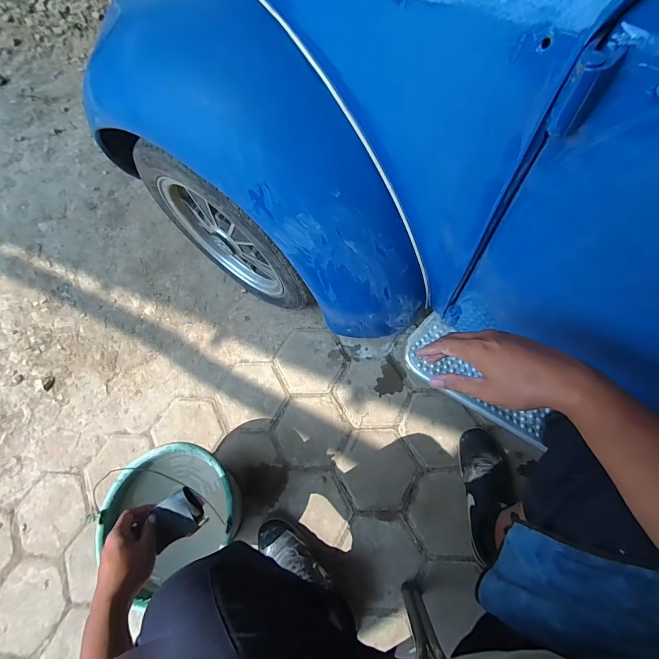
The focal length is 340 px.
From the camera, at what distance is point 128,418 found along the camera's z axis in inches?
39.67

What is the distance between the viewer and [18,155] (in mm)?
1406

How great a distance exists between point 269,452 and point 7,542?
0.735m

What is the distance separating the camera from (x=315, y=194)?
54.7cm

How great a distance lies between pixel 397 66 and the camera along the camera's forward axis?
415mm

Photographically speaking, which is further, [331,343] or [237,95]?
[331,343]

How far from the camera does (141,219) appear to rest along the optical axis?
1.293 meters

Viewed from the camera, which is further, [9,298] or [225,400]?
[9,298]

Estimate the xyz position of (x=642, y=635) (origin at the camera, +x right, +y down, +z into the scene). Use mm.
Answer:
(309, 303, 333)

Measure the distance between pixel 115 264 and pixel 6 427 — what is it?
61.9cm

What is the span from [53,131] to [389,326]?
67.31 inches

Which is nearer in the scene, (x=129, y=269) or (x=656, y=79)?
(x=656, y=79)

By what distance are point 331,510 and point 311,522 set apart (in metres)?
0.058

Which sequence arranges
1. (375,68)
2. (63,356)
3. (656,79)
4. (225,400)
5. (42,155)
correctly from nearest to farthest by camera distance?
1. (656,79)
2. (375,68)
3. (225,400)
4. (63,356)
5. (42,155)

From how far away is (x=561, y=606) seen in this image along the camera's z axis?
393mm

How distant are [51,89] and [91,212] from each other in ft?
2.558

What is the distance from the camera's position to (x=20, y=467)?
97.8 cm

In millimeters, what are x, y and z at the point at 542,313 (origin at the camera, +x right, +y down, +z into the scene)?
(334, -25, 527)

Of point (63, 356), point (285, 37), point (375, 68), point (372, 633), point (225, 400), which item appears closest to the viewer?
point (375, 68)

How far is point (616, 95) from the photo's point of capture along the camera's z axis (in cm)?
29.0

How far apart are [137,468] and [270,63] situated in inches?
31.73

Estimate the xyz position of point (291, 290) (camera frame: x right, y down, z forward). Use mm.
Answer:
(-94, -97, 843)

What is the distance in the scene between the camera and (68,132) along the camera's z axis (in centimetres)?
144.4
